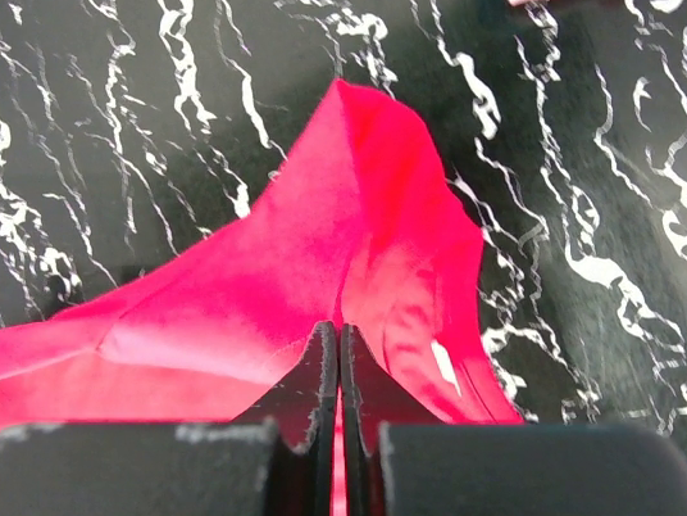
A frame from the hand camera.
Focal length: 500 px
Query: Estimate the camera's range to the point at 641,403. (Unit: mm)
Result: 307 millimetres
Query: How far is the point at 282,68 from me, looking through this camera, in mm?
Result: 342 millimetres
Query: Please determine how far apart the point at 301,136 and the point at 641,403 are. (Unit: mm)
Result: 276 millimetres
